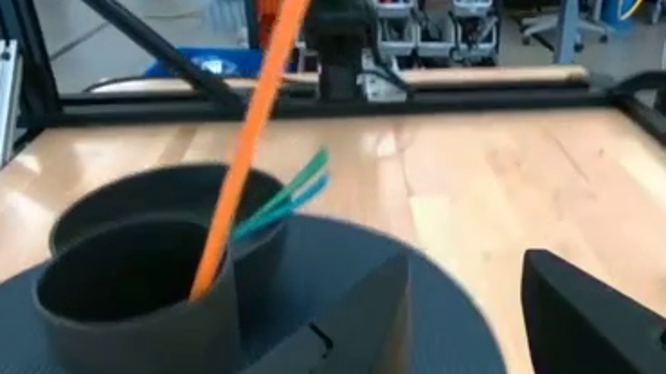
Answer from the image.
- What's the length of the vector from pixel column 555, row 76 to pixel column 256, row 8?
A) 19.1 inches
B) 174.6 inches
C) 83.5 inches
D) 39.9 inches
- C
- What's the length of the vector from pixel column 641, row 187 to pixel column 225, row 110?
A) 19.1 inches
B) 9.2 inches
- A
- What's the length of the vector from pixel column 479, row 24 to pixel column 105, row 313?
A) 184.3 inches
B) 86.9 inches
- B
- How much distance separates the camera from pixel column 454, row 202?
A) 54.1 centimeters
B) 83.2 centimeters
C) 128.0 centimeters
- A
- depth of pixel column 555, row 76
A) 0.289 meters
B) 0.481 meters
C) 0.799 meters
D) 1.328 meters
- C
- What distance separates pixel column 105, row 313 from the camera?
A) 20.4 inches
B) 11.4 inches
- B
